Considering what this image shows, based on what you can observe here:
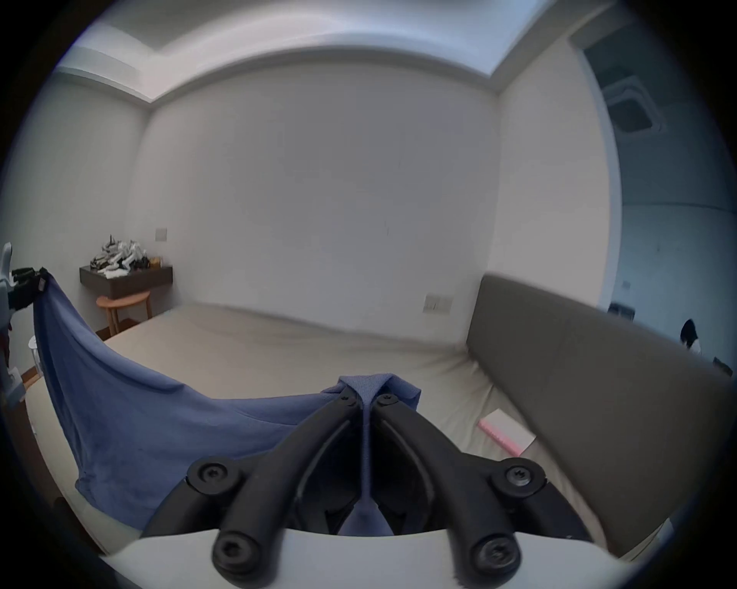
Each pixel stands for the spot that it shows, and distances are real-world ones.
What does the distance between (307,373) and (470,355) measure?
3.168ft

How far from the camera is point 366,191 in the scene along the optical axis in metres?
1.185

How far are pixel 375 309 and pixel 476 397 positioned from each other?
2.524ft

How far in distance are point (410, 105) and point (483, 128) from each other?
0.523 m

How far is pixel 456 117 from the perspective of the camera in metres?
1.049

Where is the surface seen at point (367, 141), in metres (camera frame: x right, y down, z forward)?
(-0.010, -0.929, 1.107)

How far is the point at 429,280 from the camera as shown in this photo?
1.305 m

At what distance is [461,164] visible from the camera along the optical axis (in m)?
1.135

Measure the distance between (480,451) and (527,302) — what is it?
639mm

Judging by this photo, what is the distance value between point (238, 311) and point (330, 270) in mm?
710

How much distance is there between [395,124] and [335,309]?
123.7 cm

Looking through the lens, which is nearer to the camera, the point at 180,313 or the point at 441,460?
the point at 441,460

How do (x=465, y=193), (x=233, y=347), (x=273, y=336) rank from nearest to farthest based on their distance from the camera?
1. (x=233, y=347)
2. (x=273, y=336)
3. (x=465, y=193)

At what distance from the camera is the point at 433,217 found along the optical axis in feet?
3.997

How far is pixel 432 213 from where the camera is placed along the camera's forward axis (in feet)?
3.979

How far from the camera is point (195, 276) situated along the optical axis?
50.83 inches

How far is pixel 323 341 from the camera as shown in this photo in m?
1.162

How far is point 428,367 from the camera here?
1047mm

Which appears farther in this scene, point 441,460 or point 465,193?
point 465,193

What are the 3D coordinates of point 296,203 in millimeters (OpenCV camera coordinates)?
(-436, -550, 1197)

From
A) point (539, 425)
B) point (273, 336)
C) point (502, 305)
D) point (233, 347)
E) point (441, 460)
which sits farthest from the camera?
point (273, 336)

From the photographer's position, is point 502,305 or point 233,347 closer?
point 233,347

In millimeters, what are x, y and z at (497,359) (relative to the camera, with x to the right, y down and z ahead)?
(646, 328, 943)
